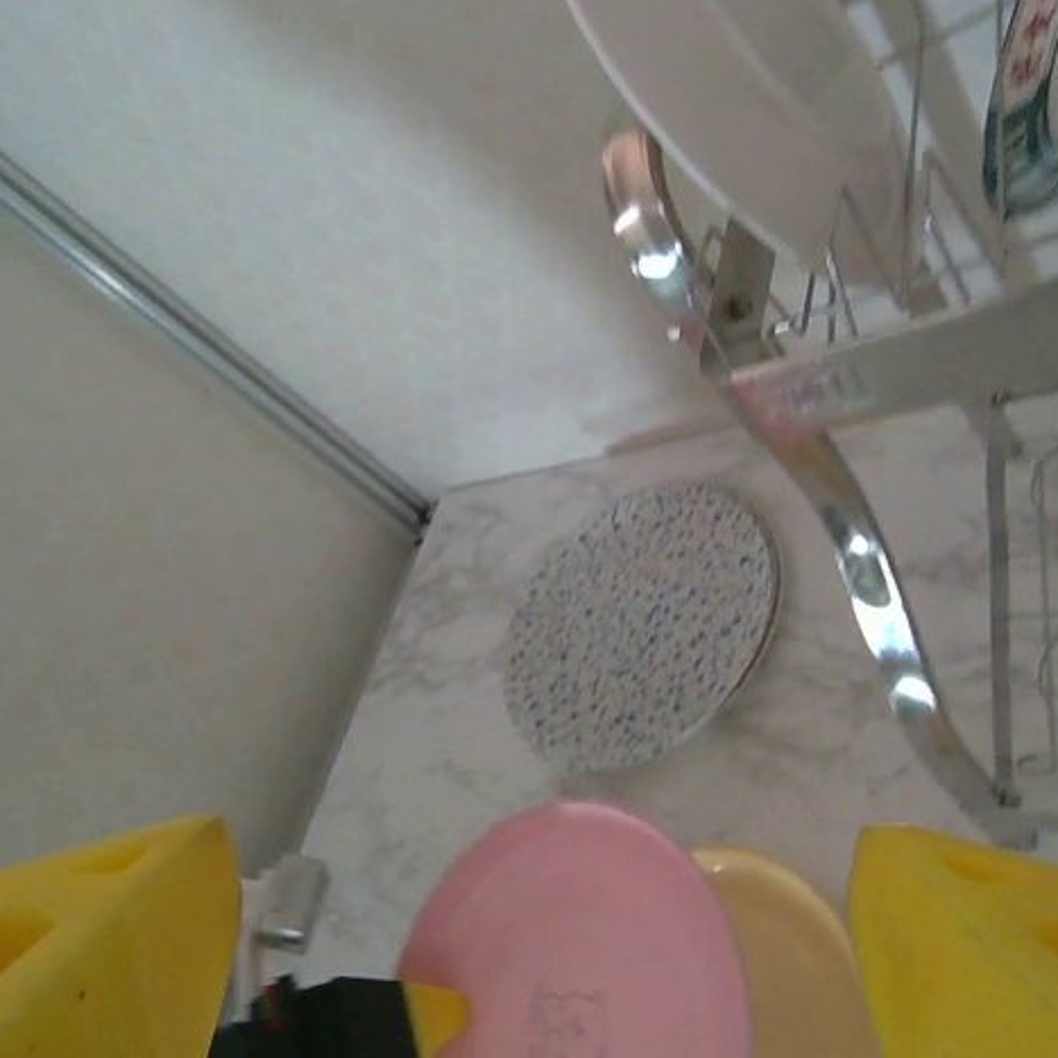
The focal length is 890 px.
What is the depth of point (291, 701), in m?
0.95
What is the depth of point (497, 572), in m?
0.89
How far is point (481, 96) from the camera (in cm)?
57.0
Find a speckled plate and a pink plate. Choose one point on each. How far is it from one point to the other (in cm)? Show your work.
Speckled plate: at (642, 621), depth ~ 70.8 cm
Pink plate: at (581, 932), depth ~ 43.0 cm
Offset across the image ~ 13.4 cm
Depth offset = 70.8 - 43.0 = 27.8 cm
Total distance = sqrt(offset across the image**2 + depth offset**2) = sqrt(13.4**2 + 27.8**2) = 30.9 cm
